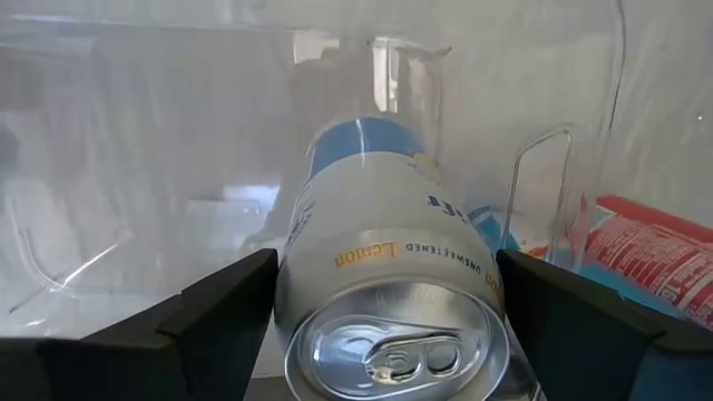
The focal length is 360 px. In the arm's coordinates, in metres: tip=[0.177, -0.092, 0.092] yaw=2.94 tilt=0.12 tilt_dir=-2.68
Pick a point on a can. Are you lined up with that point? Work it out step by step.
Can: pixel (390, 311)
Going straight down, the gripper lands at: (392, 266)
Gap right in the picture ≈ -0.004 m
Gap up in the picture ≈ 0.000 m
Picture right, in the arm's axes = (cos(yaw), sin(yaw)) = (cos(2.94), sin(2.94)) = (-0.980, 0.200)
Picture up, in the arm's axes = (-sin(yaw), cos(yaw)) = (-0.200, -0.980)
Move = gap right × picture right + gap up × picture up = -0.004 × (-0.980, 0.200) + 0.000 × (-0.200, -0.980) = (0.004, -0.001) m
New position = tip + move = (0.177, -0.092) + (0.004, -0.001) = (0.181, -0.093) m
Distance to move = √(0.004² + (-0.001)²) = 0.004 m
Lined up (within 0.02 m)? 0.004 < 0.02, so yes
